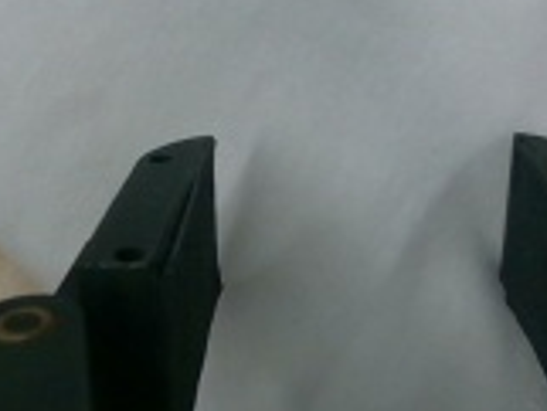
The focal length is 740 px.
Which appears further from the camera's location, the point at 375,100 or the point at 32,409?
the point at 375,100

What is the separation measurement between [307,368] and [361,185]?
0.085 ft

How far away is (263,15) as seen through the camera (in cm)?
12.9

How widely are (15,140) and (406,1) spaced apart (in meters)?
0.077

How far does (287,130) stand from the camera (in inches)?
4.37

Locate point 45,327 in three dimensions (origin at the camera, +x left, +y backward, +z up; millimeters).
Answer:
(20, -68, -11)

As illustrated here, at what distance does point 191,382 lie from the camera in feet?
0.272

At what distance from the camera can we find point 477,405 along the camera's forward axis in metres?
0.095

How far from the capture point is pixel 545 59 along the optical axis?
0.108 m

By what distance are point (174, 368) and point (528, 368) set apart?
4.6 cm

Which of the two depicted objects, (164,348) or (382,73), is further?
(382,73)

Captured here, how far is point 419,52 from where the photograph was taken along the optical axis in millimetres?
116

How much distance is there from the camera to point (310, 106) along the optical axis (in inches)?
4.66

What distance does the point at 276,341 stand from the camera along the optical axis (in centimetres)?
10.3

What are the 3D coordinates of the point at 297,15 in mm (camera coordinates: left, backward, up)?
(-4, -127, 33)

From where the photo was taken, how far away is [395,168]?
4.09 inches

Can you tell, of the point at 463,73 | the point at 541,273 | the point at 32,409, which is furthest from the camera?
the point at 463,73

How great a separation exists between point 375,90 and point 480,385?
0.048 meters

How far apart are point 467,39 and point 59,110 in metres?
0.075

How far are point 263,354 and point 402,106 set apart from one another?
44 mm

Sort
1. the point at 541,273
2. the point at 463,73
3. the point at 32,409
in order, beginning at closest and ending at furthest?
the point at 32,409 < the point at 541,273 < the point at 463,73

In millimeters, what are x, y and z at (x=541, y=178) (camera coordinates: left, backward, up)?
(-31, -84, 3)

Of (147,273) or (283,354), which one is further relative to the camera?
(283,354)
